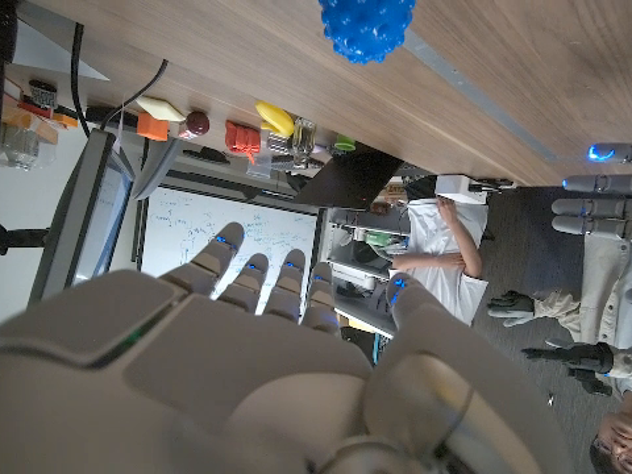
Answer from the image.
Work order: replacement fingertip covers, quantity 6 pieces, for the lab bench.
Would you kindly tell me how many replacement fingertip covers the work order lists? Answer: The work order lists 6 pieces.
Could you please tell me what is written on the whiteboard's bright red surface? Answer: I'm afraid the whiteboard's surface is white rather than red, and the writing on it is too blurry to read.
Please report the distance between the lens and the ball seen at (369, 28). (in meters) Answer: 0.18 m
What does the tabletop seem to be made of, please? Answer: Wood or wood-effect laminate
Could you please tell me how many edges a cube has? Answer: Twelve edges
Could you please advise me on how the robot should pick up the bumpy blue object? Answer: Please close the fingers gently around it from opposite sides, so that it doesn't roll away.
